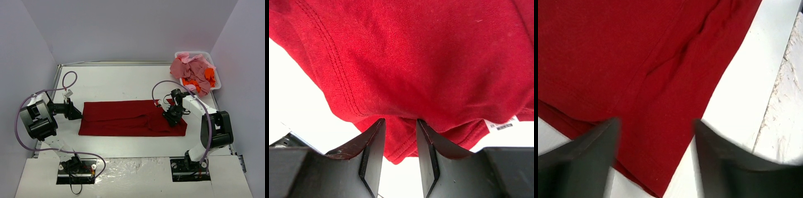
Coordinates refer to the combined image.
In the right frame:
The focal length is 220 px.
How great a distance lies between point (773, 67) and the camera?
42.7cm

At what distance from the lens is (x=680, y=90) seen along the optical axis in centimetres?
27.4

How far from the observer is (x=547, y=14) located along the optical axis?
0.638 ft

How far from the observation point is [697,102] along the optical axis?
29.0 centimetres

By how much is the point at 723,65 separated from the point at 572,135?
232 mm

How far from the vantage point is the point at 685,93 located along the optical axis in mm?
279

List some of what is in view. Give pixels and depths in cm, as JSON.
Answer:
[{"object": "red t-shirt", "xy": [626, 44], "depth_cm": 23.7}]

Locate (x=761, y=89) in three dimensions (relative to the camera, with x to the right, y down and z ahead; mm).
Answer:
(164, -17, 394)

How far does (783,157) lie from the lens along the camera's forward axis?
0.41 m

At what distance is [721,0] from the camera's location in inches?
13.63

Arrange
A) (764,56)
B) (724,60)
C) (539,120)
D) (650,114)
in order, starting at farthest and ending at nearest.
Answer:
(764,56)
(724,60)
(650,114)
(539,120)

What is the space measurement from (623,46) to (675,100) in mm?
88

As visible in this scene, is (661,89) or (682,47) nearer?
(661,89)

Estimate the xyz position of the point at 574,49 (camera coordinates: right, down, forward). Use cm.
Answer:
(-9.1, -4.7, 20.5)

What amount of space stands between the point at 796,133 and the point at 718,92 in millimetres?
240

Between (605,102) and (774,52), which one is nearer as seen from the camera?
(605,102)

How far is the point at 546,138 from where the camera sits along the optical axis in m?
0.19

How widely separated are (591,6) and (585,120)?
0.384 ft
